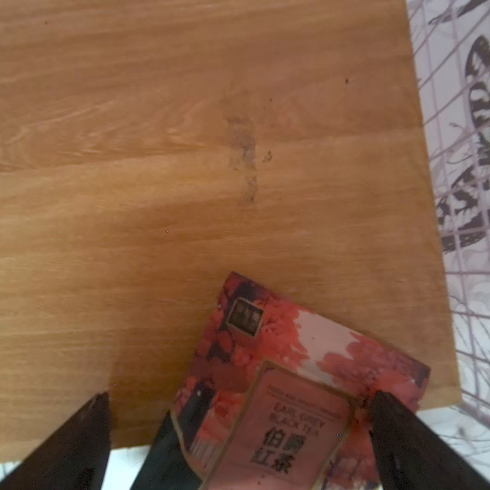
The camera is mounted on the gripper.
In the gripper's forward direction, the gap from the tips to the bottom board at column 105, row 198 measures 34 mm.
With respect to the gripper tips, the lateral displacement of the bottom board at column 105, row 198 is 48 mm to the left.
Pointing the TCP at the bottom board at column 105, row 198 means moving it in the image up.
